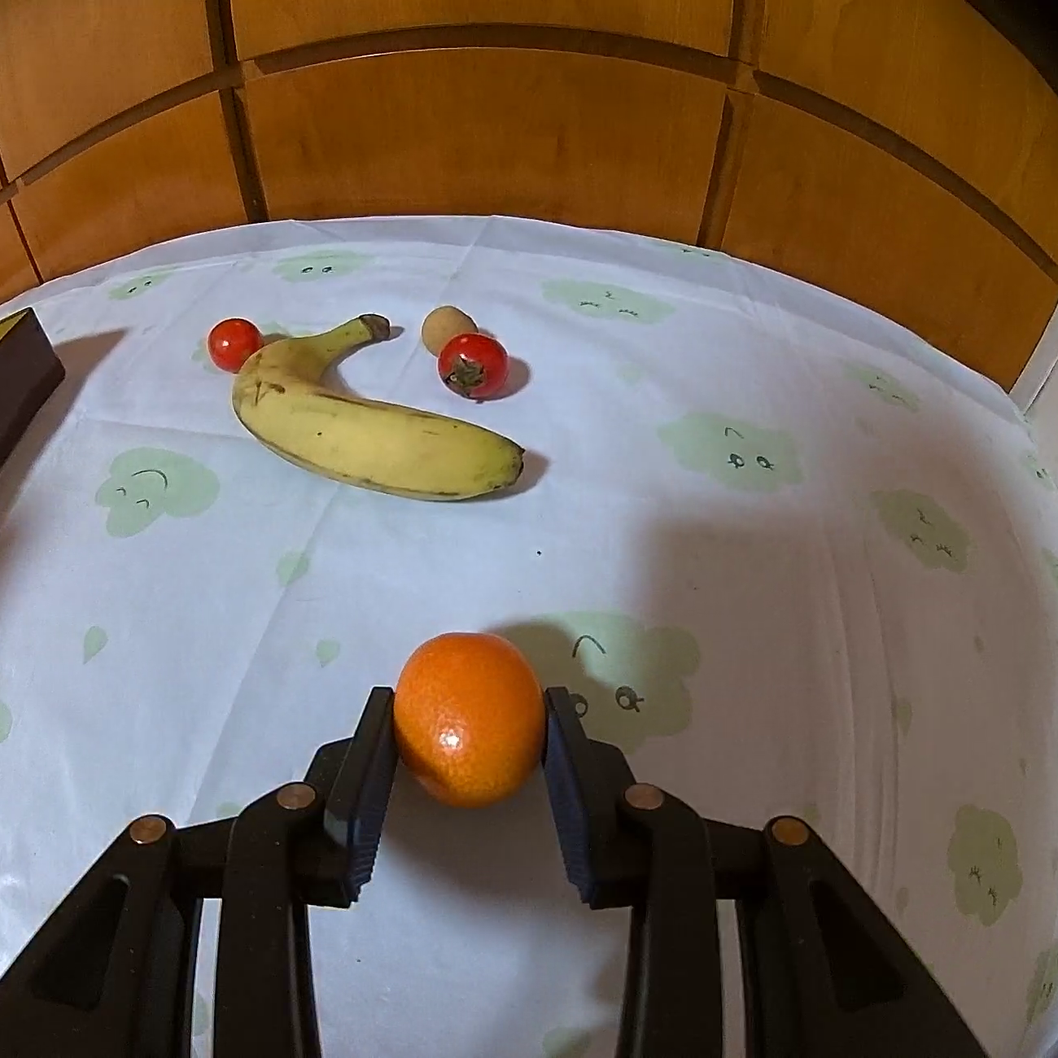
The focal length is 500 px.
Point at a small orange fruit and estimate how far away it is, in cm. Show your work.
Location: (467, 699)
Edges: (394, 719), (544, 719)
Size in the image = 544 - 394 = 150 px
True size ≈ 3.4 cm
Distance from the camera = focal length · true size / size in the image = 500 · 3.4 / 150 = 11.3 cm
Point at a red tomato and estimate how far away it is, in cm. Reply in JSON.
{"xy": [471, 361], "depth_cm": 18.0}
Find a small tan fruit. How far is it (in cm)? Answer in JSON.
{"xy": [444, 321], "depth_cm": 19.6}
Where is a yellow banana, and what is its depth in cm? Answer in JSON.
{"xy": [377, 446], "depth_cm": 14.8}
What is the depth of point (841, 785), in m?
0.109
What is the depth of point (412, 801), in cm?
11.6
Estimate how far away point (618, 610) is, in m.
0.144
